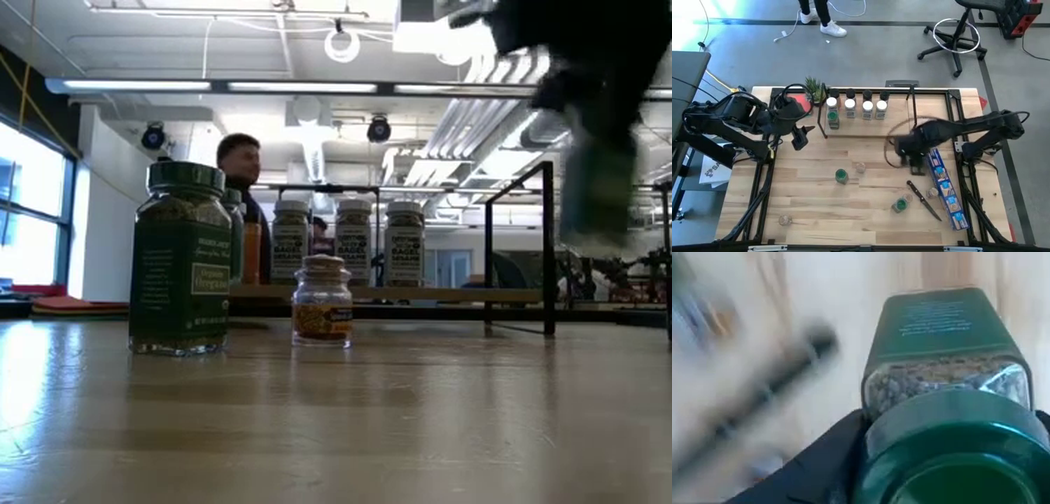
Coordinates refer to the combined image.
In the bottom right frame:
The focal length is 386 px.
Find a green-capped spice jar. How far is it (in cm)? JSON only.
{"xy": [950, 402], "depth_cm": 7.5}
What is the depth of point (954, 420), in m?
0.070
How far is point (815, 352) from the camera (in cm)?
23.8
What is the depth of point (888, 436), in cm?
7.2
